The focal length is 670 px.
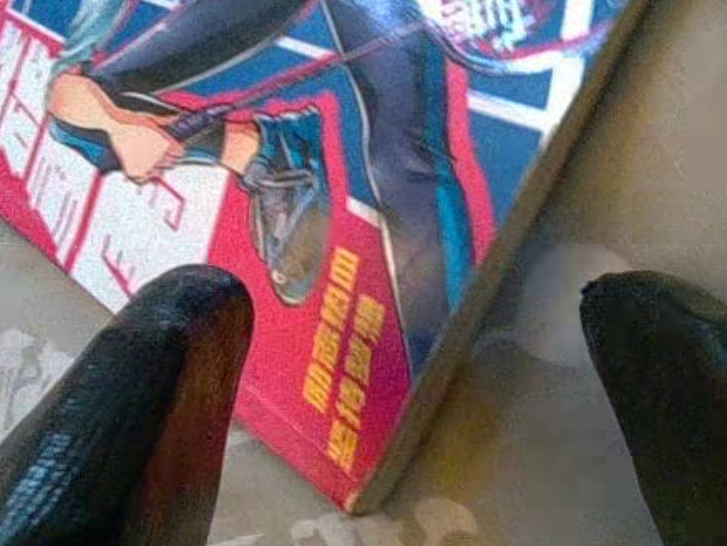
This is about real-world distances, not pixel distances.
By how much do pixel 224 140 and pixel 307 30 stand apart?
0.028 meters

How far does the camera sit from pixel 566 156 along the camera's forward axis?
0.340 ft

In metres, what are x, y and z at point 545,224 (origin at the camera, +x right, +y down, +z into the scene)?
(0.029, -0.008, 0.105)

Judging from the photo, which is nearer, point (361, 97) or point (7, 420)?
point (361, 97)

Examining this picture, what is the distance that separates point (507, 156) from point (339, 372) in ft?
0.148

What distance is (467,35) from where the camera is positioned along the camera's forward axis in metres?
0.111

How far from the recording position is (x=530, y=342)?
0.104 m

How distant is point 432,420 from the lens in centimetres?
11.1

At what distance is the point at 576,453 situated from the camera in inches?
3.85

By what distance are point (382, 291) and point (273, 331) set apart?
0.94 inches

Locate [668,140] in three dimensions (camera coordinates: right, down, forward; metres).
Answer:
(0.046, -0.020, 0.097)

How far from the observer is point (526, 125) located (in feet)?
0.334

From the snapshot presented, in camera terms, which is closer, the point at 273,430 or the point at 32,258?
the point at 273,430

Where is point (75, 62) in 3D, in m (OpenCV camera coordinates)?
(-0.076, -0.056, 0.179)

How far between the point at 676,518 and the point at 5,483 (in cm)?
7.3

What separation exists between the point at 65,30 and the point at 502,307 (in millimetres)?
149

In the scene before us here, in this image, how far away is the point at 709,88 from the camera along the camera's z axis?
95mm

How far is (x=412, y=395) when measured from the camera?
0.104 metres

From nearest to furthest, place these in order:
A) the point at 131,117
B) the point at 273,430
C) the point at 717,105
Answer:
the point at 717,105 < the point at 273,430 < the point at 131,117

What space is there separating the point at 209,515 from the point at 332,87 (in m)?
0.078

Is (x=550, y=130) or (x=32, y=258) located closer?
(x=550, y=130)

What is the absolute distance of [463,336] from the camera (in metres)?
0.106

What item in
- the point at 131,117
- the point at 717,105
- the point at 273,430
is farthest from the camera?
the point at 131,117
